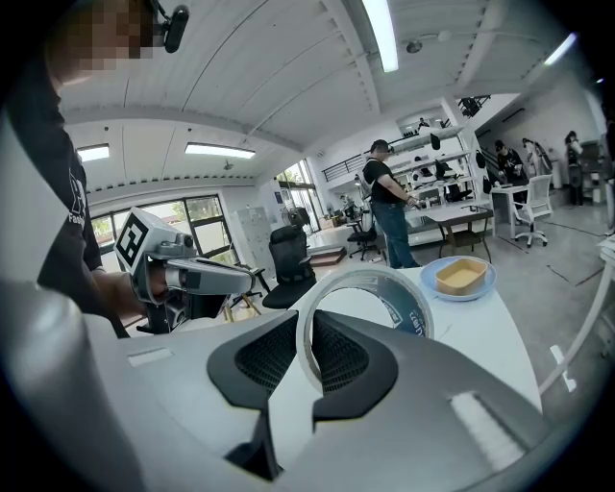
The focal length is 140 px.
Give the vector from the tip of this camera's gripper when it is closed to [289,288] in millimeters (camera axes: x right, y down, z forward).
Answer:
(-197, 467, 1442)

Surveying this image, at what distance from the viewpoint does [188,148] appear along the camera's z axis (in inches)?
54.19

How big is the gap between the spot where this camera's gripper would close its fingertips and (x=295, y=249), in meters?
1.60

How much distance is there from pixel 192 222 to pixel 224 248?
105.8 cm

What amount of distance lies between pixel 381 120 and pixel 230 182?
4.03 metres

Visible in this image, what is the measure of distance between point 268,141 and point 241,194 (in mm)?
2047

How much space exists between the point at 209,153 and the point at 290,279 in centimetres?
214.2

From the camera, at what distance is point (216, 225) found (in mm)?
3510

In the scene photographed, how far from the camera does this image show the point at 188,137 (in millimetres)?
1546

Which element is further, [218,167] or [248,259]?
[248,259]

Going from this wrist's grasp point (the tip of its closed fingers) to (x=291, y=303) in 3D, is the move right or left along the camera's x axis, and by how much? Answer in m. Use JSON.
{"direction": "left", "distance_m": 0.144}

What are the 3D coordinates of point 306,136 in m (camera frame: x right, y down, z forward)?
(-0.050, -2.358, 2.861)

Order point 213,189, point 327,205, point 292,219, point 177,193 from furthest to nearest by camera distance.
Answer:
point 327,205
point 292,219
point 213,189
point 177,193

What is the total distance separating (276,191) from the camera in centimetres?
510.2

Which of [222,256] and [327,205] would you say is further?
[327,205]

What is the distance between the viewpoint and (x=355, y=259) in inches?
112.32

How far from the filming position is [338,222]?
5921 millimetres

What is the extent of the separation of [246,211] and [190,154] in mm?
1809

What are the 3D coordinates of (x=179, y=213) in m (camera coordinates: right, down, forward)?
(-3.036, -0.653, 2.727)

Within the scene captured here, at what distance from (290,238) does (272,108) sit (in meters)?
2.02

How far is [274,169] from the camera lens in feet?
12.35

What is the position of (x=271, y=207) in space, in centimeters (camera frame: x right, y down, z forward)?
(-125.3, -117.5, 479.1)

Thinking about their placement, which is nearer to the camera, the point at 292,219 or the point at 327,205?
the point at 292,219

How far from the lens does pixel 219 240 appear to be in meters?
3.54

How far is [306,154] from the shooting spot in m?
3.32

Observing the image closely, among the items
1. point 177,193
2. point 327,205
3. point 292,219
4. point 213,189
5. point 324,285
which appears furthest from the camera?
point 327,205

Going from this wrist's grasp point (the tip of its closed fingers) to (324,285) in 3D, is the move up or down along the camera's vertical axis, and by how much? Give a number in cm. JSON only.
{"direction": "up", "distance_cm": 2.1}
